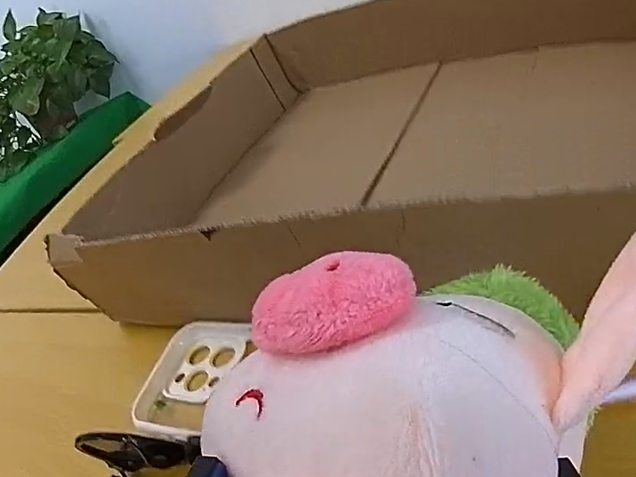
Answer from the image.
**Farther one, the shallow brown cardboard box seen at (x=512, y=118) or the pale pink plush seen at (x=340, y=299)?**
shallow brown cardboard box

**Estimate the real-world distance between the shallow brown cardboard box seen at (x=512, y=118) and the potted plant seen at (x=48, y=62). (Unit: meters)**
1.179

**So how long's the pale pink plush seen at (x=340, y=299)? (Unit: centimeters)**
3.6

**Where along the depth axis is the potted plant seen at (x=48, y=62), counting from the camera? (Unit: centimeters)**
100.9

